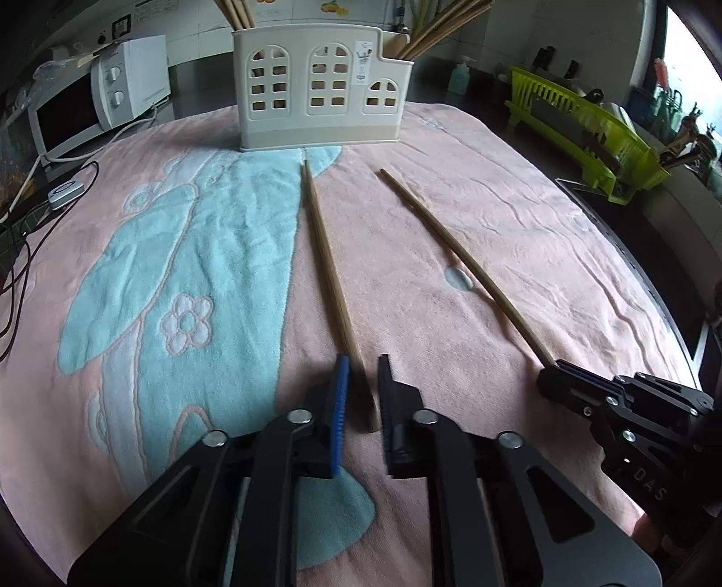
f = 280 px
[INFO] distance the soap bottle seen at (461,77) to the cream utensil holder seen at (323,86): 0.844 metres
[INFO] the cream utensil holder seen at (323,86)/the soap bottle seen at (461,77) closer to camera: the cream utensil holder
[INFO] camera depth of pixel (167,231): 0.177 metres
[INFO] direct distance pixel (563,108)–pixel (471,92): 0.480 metres
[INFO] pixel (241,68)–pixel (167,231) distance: 0.177 metres
